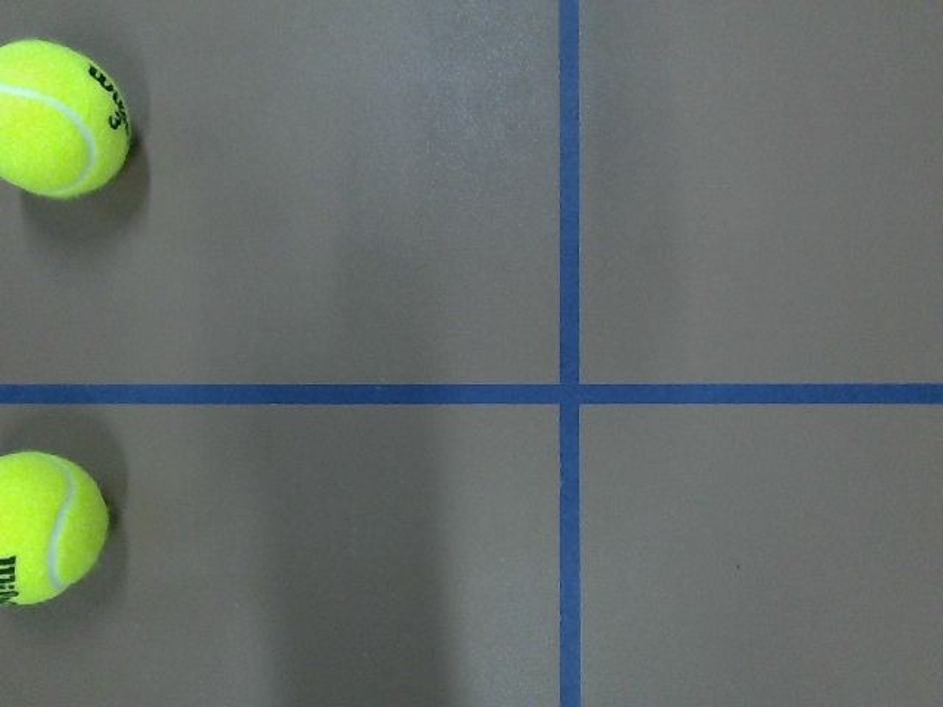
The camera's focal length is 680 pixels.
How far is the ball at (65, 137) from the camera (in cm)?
29.7
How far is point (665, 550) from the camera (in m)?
0.337
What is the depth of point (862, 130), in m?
0.341
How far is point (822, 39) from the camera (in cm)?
34.3
